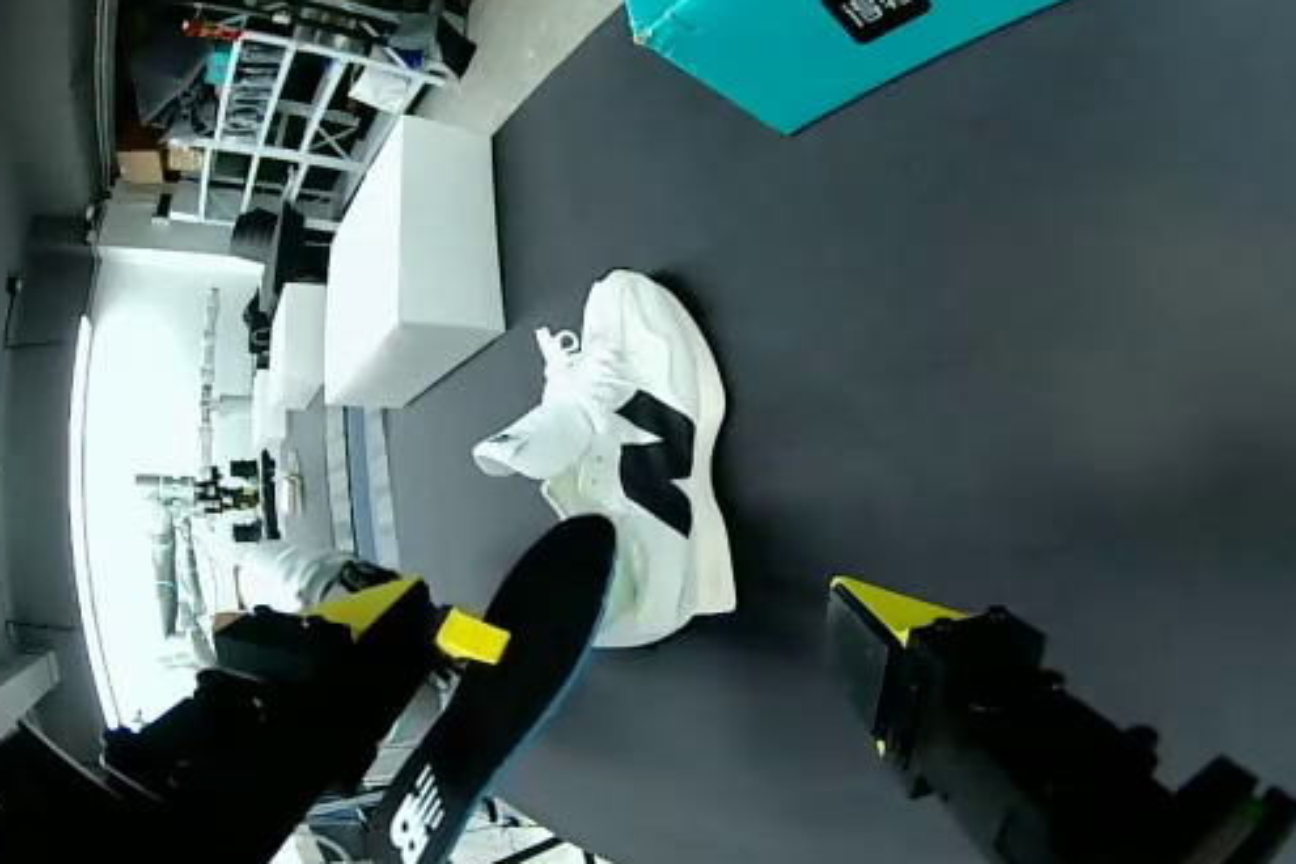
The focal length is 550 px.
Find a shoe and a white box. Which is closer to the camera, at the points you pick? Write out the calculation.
Shoe: pixel (619, 438), depth ≈ 37.4 cm
White box: pixel (414, 255), depth ≈ 58.2 cm
Compare the depths: 37.4 < 58.2
Closer to the camera: shoe
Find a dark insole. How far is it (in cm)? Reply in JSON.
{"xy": [548, 600], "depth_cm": 29.8}
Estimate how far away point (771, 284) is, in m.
0.386
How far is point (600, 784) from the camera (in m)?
0.499
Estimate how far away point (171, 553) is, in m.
1.186
